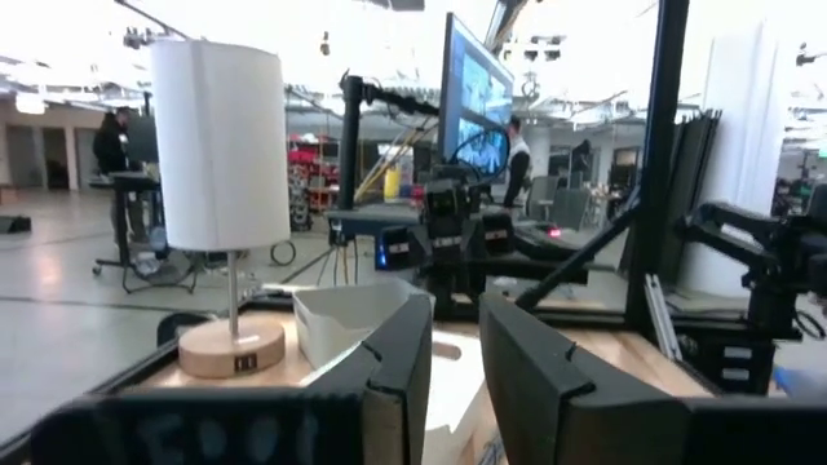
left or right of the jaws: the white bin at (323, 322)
Left
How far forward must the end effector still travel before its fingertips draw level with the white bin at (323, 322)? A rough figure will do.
34 cm
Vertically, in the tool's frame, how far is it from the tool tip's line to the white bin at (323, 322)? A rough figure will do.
21 cm down
